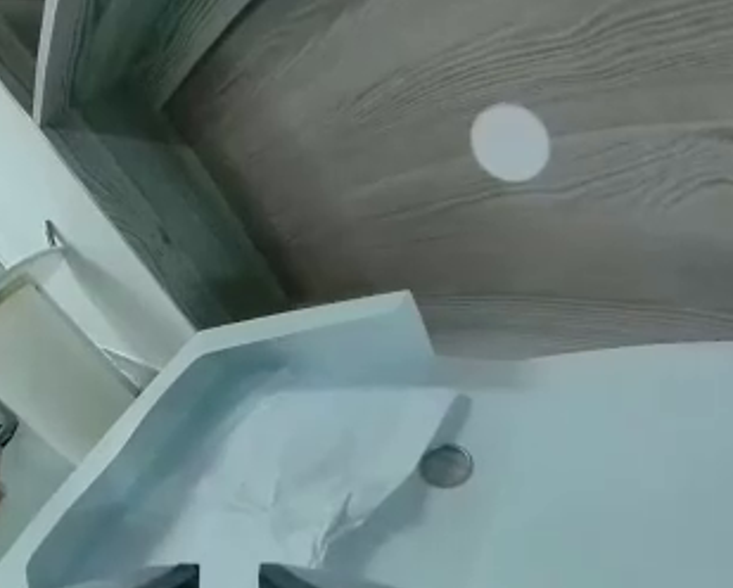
Query: is the envelope at pixel (297, 477) closer than 13 centimetres to the camera
(yes/no)
Result: No.
Query: Camera distance of the surface at (214, 69)? (Unit: cm) Round it. Don't use digits.
Result: Thirty centimetres.
Query: Depth reading at the surface at (283, 544)? (Unit: cm) Round it. Don't use digits.
Result: Seventeen centimetres.
